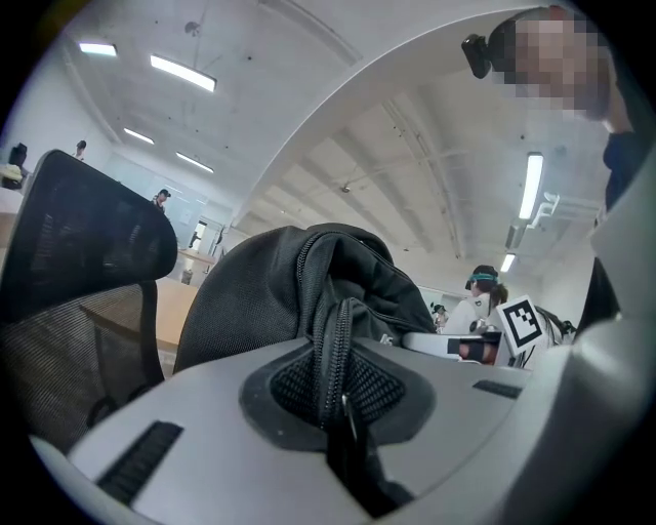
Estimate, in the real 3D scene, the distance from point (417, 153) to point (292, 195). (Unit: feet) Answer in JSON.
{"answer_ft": 13.8}

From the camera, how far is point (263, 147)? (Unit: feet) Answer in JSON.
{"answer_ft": 10.6}

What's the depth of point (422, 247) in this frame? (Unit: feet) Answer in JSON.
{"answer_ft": 18.0}

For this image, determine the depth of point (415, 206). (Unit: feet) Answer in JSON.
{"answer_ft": 12.0}

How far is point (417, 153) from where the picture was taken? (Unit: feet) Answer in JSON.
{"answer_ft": 6.3}

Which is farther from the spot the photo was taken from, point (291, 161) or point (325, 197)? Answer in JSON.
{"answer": "point (325, 197)"}

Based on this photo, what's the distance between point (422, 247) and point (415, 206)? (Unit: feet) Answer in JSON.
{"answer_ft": 8.0}

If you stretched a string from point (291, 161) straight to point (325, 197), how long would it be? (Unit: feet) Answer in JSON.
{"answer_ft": 12.1}

